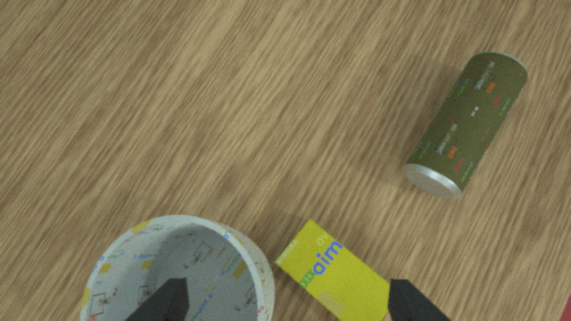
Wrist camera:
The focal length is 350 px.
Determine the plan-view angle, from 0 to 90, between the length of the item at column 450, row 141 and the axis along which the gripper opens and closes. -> 56°.
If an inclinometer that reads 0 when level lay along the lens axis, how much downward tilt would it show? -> 75°.
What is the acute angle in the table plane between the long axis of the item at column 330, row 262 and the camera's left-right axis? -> 40°.
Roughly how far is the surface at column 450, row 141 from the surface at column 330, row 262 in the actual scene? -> 6 inches.
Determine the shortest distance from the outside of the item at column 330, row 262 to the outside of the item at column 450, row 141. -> 3 inches.
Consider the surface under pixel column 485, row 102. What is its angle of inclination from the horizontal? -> 2°.
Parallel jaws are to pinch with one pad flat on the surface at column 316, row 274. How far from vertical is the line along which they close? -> 0°.
